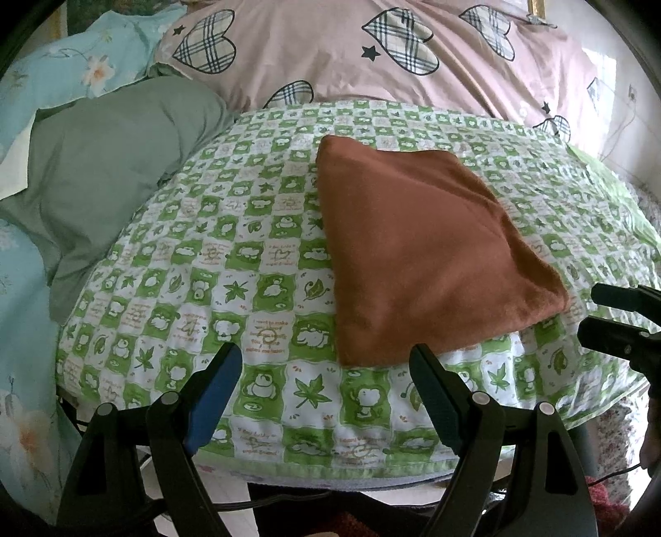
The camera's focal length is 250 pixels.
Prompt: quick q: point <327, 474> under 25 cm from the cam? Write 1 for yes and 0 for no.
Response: 1

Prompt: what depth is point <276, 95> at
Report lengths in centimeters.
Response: 51.7 cm

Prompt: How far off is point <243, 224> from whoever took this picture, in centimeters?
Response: 30.4 cm

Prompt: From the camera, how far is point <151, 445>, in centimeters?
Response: 4.8 cm

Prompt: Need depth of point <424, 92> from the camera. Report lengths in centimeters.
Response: 48.9 cm

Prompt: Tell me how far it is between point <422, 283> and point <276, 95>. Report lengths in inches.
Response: 23.7 in

